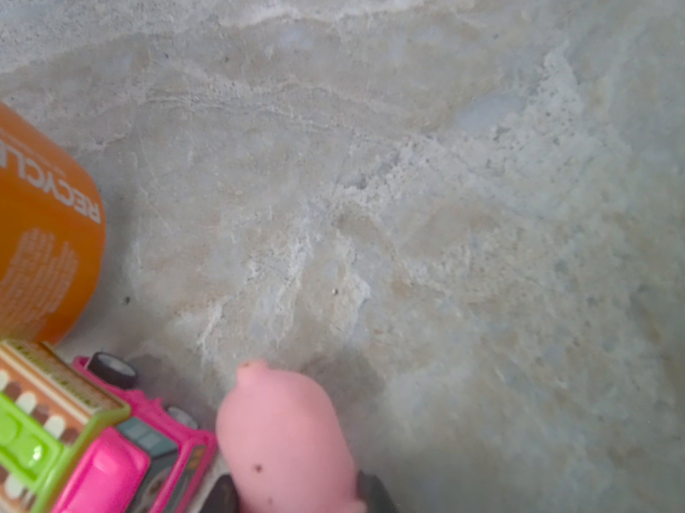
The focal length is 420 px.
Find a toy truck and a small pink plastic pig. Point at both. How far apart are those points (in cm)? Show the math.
Toy truck: at (76, 452), depth ~ 8.4 cm
Small pink plastic pig: at (282, 441), depth ~ 8.6 cm
Difference in the image plane ~ 4.0 cm
Depth difference = 8.6 - 8.4 = 0.2 cm
Total distance = sqrt(difference in the image plane**2 + depth difference**2) = sqrt(4.0**2 + 0.2**2) = 4.0 cm
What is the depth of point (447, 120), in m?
0.125
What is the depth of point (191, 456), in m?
0.098
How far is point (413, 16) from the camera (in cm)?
13.6
